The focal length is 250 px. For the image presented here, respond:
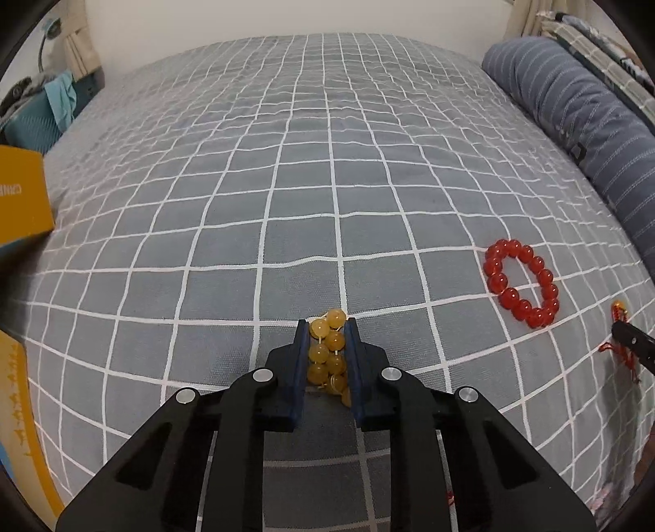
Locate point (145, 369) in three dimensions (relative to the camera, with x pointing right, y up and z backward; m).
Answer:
(-0.101, -0.057, -0.106)

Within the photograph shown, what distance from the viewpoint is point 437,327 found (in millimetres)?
127

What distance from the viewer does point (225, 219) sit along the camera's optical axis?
171 mm

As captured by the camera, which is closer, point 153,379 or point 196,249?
point 153,379

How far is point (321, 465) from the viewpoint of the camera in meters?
0.086

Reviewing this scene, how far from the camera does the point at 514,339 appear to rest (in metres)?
0.120

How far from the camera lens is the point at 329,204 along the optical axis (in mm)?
182

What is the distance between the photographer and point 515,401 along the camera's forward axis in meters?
0.098

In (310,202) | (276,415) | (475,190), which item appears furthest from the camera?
(475,190)

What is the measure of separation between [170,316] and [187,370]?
0.036m

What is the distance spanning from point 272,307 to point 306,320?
0.066ft

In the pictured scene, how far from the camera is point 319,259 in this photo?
0.152 meters

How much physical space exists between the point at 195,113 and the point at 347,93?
0.250 m

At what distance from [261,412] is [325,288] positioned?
8.7 cm

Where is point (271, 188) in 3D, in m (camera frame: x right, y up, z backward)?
(-0.043, 0.065, -0.192)

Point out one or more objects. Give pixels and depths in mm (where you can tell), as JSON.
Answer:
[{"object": "bed", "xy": [286, 184], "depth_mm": 195}, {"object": "yellow box", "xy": [22, 196]}, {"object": "bunched bracelet", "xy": [328, 351]}]

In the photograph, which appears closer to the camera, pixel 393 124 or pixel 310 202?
pixel 310 202

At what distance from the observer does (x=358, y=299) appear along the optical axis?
0.137 meters
